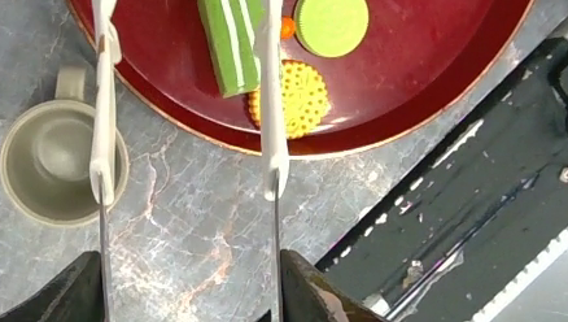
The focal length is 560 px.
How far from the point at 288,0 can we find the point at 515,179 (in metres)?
0.208

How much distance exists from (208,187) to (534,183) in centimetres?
23.5

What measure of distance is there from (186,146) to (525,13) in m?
0.221

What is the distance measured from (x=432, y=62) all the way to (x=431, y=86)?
0.015 meters

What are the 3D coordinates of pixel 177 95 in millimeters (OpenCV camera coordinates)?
(-65, -39, 334)

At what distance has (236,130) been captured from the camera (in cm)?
34.6

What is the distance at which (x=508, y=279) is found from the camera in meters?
0.437

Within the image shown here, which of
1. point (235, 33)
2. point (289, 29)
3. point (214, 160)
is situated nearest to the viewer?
point (235, 33)

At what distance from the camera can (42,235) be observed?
0.328 m

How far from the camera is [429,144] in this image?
0.399 metres

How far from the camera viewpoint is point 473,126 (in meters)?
0.406

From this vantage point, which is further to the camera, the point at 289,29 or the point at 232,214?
the point at 232,214

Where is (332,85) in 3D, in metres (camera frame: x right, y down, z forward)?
(0.028, -0.047, 0.364)

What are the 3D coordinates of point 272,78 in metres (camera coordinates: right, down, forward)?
(-0.004, -0.022, 0.152)

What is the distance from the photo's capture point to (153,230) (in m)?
0.350

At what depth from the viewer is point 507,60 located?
0.405 m

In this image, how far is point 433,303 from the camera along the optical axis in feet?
1.382

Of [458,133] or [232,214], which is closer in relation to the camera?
[232,214]

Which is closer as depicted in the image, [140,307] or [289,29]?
[289,29]

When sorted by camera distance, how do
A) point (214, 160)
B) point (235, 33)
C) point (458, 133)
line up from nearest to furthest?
point (235, 33)
point (214, 160)
point (458, 133)

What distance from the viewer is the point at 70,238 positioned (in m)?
0.334

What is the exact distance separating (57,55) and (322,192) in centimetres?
18.9

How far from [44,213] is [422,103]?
24.0cm
